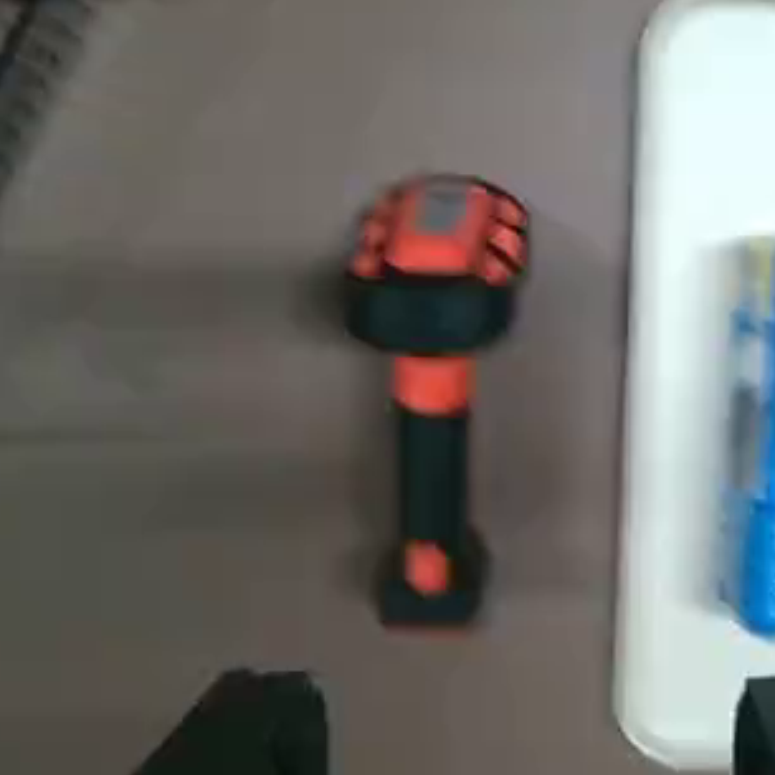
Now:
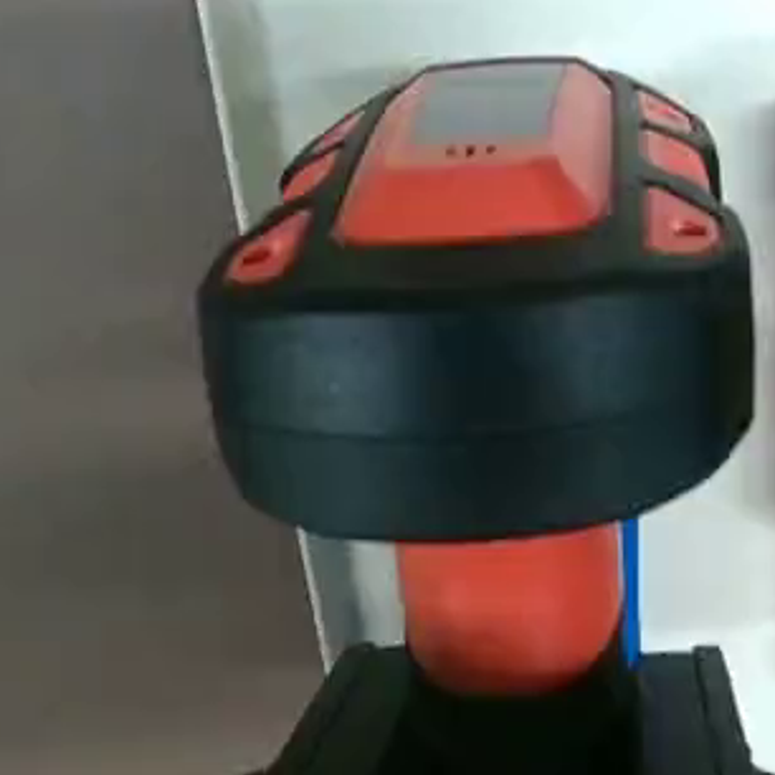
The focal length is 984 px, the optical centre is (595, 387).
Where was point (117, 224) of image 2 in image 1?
[545, 299]
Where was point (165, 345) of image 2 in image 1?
[556, 379]
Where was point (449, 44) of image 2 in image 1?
[763, 210]
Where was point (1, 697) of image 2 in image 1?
[373, 631]
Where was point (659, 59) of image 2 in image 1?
out of view
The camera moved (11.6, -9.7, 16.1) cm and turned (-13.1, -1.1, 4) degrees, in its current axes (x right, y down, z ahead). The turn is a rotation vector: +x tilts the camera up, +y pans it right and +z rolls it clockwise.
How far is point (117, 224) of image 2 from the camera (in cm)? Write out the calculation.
Same point in image 1: (545, 299)
Lens distortion: small
Without the rotation = (545, 299) rotated by (13.1, 1.1, -4) degrees = (548, 67)
Shift in x = 548 - 117 = 431 px
Pixels from centre = 548 - 595 = -47 px
Depth = (focal length * move right - pixels from centre * move ahead) / shift = (984 * 11.6 - (-47) * 16.1) / 431 = (11414.4 - (-756.7)) / 431 = 12171.1 / 431 = 28.2 cm
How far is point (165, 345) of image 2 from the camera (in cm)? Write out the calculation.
Same point in image 1: (556, 379)
Lens distortion: small
Without the rotation = (556, 379) rotated by (13.1, 1.1, -4) degrees = (566, 152)
Shift in x = 566 - 165 = 401 px
Pixels from centre = 566 - 595 = -29 px
Depth = (focal length * move right - pixels from centre * move ahead) / shift = (984 * 11.6 - (-29) * 16.1) / 401 = (11414.4 - (-466.9)) / 401 = 11881.3 / 401 = 29.6 cm
